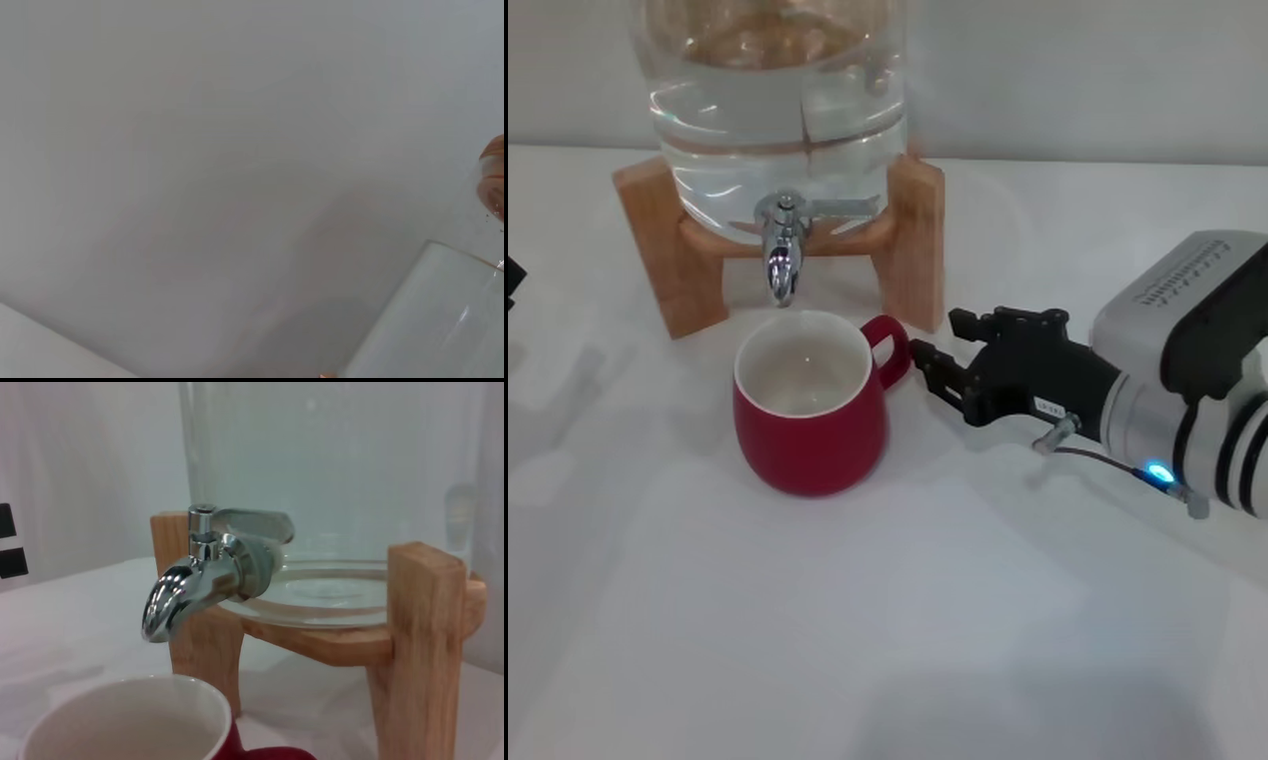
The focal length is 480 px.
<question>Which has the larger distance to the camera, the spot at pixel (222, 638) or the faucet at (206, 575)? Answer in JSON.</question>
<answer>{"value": "spot at pixel (222, 638)"}</answer>
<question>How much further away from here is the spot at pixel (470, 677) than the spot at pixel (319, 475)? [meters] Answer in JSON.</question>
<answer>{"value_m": 0.162}</answer>
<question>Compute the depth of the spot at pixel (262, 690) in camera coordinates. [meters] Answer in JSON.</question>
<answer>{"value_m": 0.369}</answer>
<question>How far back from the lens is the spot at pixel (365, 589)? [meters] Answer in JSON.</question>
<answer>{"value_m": 0.219}</answer>
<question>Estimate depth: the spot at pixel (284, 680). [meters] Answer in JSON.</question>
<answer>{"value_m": 0.382}</answer>
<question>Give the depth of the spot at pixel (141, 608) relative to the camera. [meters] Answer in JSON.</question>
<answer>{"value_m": 0.547}</answer>
